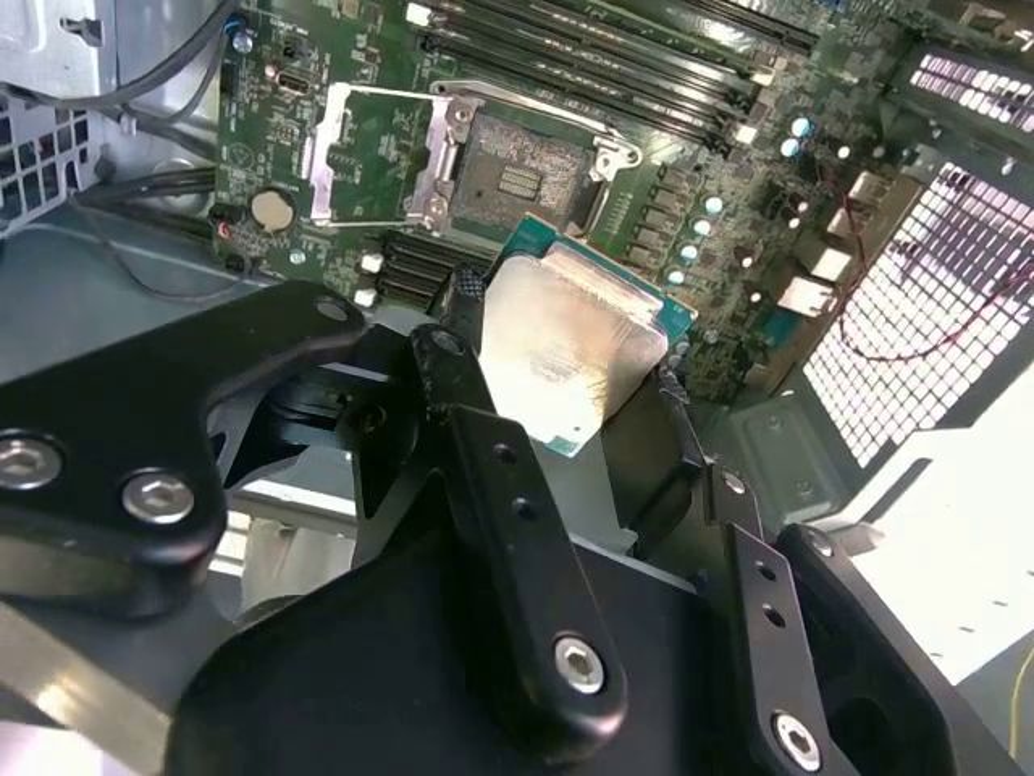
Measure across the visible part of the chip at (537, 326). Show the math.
True size ≈ 4.1 cm
Endpoints: (484, 293), (635, 389)
Size in pixels = √((635 − 484)² + (389 − 293)²) = 179 px
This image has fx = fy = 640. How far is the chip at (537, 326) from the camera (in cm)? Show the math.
Distance = focal length × true size / size in pixels = 640 × 4.1 / 179 = 14.7 cm
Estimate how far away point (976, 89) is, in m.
0.232
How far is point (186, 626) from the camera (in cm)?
6.1
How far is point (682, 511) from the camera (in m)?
0.114
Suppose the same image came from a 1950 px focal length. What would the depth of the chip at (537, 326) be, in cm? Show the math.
Distance = focal length × true size / size in pixels = 1950 × 4.1 / 179 = 44.7 cm
